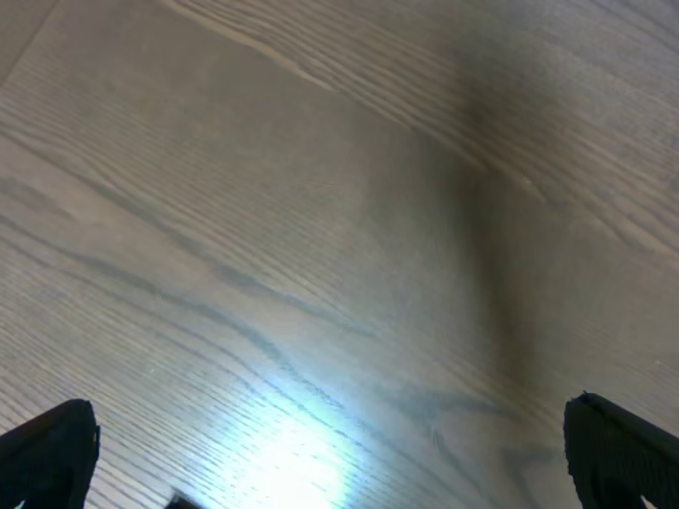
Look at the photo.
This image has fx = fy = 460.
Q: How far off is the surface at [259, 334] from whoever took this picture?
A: 16.2 in.
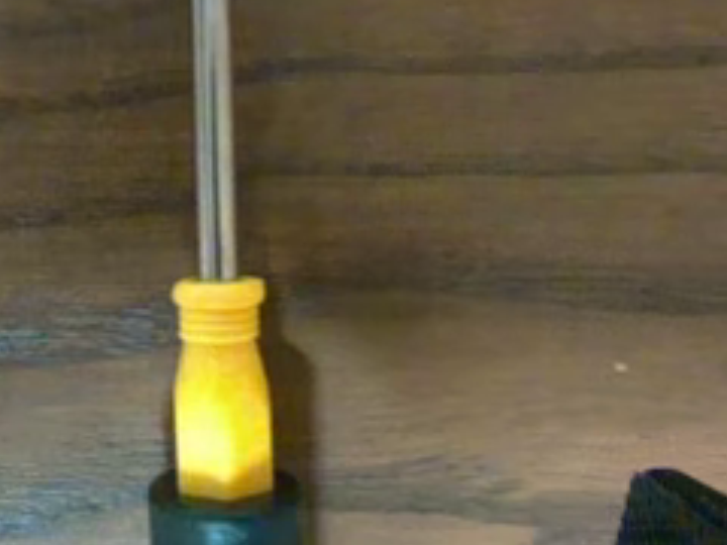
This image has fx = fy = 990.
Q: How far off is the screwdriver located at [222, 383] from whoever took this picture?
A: 4.3 in.
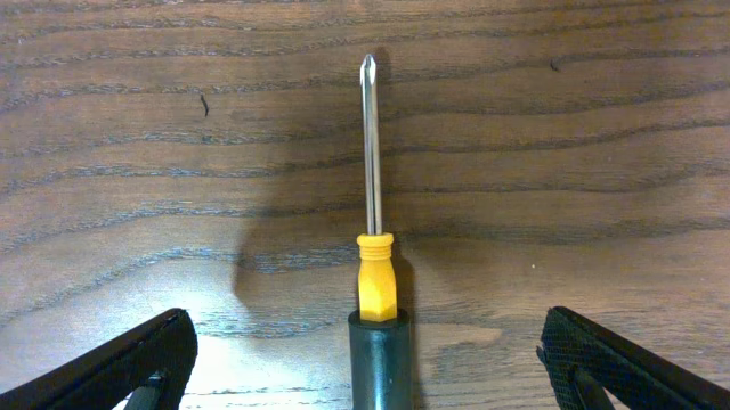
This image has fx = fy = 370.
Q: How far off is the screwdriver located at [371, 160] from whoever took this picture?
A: 4.4 in.
